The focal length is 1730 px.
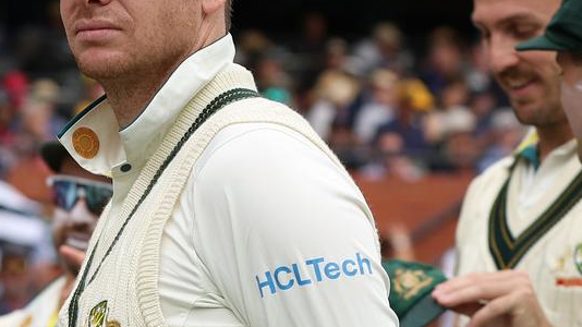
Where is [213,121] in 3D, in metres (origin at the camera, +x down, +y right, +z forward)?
(-0.07, -0.12, 2.76)

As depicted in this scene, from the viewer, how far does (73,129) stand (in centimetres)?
299

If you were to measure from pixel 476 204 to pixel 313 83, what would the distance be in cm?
1515

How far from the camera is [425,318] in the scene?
3.82m

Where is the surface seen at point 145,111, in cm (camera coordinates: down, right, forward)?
(-8, -24, 280)

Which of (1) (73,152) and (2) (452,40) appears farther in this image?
(2) (452,40)

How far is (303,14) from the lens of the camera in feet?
91.4

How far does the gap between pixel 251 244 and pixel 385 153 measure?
13180mm

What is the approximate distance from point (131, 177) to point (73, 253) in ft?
4.72

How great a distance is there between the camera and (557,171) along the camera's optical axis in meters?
4.39

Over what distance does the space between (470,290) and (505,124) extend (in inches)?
498

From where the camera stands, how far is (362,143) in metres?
16.3

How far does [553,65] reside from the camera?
426cm

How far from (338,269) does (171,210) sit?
304 millimetres

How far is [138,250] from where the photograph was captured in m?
2.70

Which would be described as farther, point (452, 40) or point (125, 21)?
point (452, 40)

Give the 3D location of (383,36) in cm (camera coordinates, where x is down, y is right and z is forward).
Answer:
(-156, 113, 2136)

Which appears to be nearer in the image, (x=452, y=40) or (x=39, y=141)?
(x=39, y=141)

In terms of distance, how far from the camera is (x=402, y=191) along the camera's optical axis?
15.6 m

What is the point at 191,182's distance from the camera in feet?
8.84

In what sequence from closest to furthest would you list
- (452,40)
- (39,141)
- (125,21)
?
(125,21)
(39,141)
(452,40)

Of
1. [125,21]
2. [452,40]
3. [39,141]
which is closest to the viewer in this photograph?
[125,21]

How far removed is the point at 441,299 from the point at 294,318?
1213 mm
